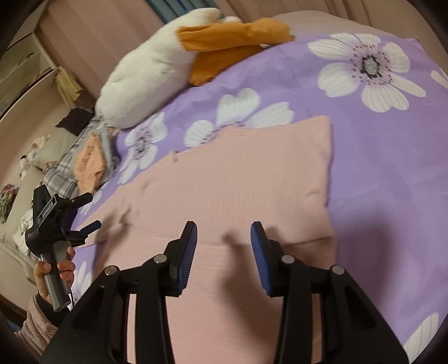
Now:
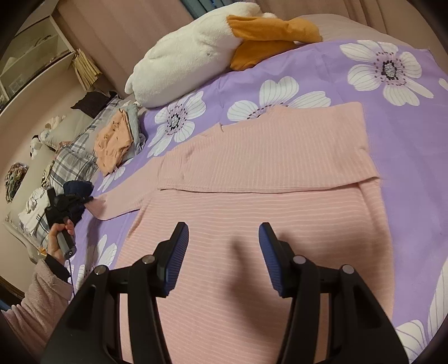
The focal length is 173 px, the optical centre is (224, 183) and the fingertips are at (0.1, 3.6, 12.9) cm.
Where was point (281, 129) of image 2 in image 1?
[229, 158]
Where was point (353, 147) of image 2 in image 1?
[303, 190]
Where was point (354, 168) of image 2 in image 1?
[301, 221]
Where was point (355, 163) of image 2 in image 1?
[302, 215]
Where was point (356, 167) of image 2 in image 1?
[304, 221]
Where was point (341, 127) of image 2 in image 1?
[294, 157]
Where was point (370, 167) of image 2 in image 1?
[321, 223]
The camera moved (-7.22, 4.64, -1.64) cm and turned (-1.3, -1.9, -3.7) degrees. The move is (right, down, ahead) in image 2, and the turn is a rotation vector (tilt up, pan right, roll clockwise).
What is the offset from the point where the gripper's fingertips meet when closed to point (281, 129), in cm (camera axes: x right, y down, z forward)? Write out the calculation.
Match in image 1: (229, 158)
Lens distortion: too large to triangulate
Estimated depth ≈ 25.2 cm
Right of the camera ≈ 8.9 cm
Down from the camera ≈ -8.5 cm
Offset = (right, down, depth) − fingertips = (8.9, -8.5, 25.2) − (0.1, 3.6, 12.9) = (8.8, -12.1, 12.3) cm
Between the fingers? no
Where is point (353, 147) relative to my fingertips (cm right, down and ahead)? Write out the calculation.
Match in image 1: (303, 190)
Lens distortion: too large to triangulate
Estimated depth ≈ 14.8 cm
Right of the camera ≈ 14.2 cm
Down from the camera ≈ -3.9 cm
Offset = (right, down, depth) − fingertips = (14.2, -3.9, 14.8) − (0.1, 3.6, 12.9) = (14.1, -7.5, 1.9) cm
Between the fingers? no
